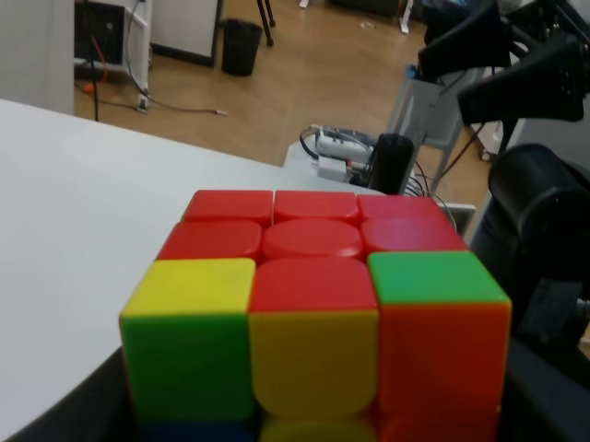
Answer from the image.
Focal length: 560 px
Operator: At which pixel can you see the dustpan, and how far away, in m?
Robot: dustpan not visible
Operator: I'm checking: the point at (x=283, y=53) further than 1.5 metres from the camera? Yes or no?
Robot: yes
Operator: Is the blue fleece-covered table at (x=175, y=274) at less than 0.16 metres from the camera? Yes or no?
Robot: no blue fleece-covered table in view
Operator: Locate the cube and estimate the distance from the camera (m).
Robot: (x=313, y=313), 0.08 metres
